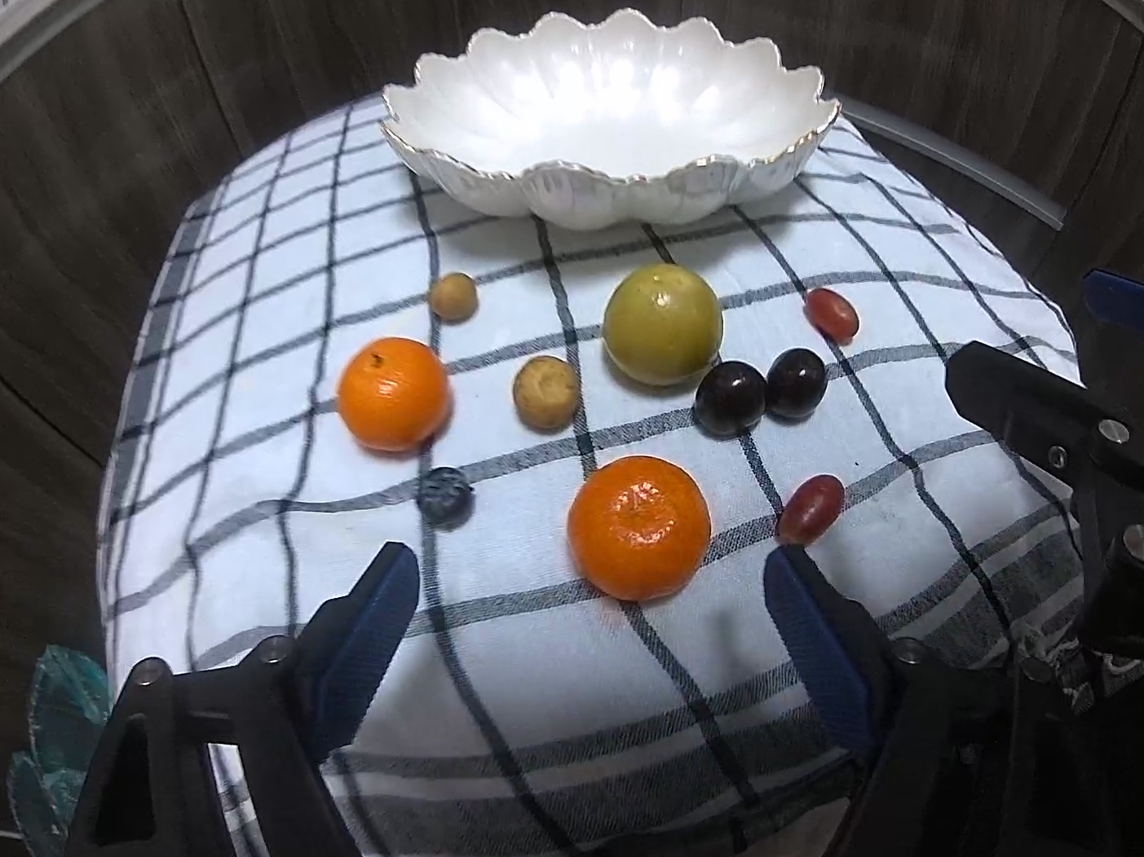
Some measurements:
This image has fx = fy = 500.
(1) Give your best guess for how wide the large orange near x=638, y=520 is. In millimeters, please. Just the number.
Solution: 43
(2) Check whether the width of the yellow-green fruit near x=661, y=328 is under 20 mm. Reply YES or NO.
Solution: NO
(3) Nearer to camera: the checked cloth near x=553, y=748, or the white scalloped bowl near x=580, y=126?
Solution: checked cloth
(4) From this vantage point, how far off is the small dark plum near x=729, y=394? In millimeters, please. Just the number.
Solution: 179
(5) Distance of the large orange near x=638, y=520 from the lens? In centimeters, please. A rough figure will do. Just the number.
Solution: 14
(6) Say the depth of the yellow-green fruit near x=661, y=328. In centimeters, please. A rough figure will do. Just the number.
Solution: 18
